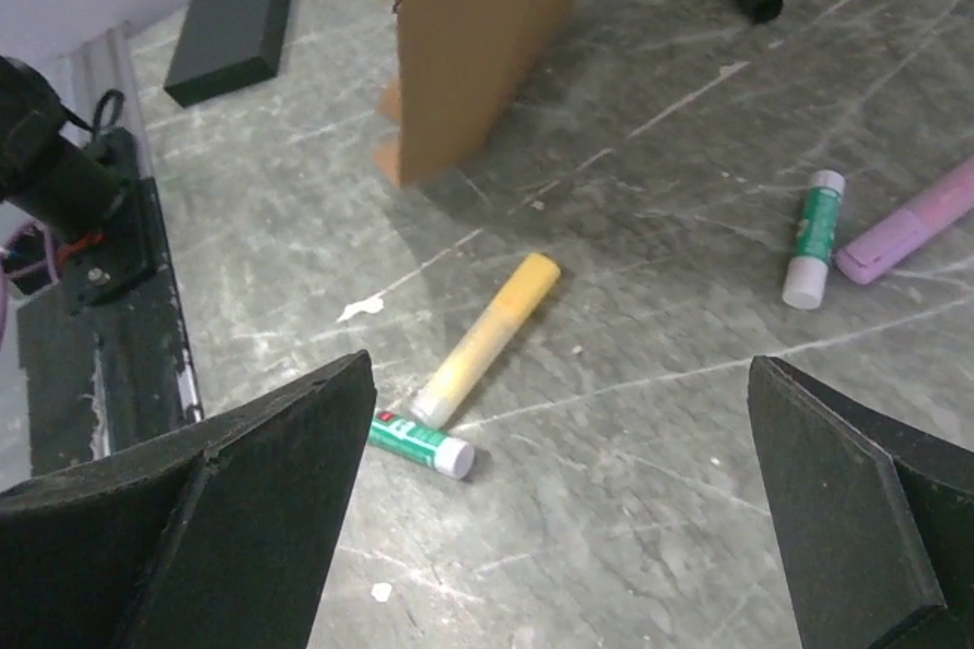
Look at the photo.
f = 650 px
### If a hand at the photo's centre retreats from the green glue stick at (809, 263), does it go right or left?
Left.

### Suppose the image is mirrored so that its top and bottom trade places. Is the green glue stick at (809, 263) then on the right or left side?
Right.

